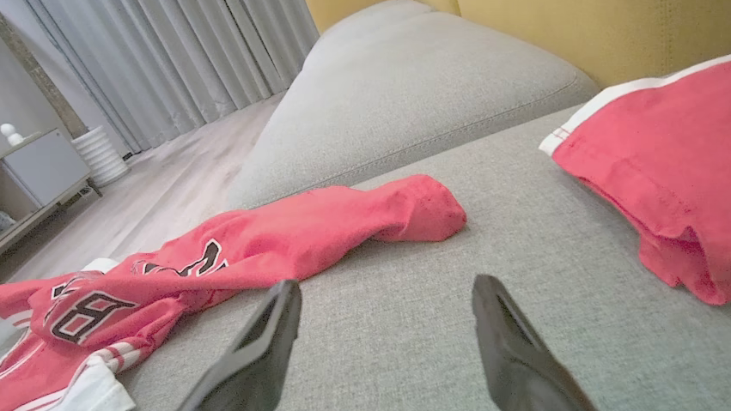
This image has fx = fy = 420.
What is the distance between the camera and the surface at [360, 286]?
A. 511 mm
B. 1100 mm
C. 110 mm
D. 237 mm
D
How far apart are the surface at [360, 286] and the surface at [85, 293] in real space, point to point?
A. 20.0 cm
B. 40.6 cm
A
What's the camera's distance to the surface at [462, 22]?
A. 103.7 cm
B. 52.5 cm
A
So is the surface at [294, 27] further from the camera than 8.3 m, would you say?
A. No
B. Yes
A
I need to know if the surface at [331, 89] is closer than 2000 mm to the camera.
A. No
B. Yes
B
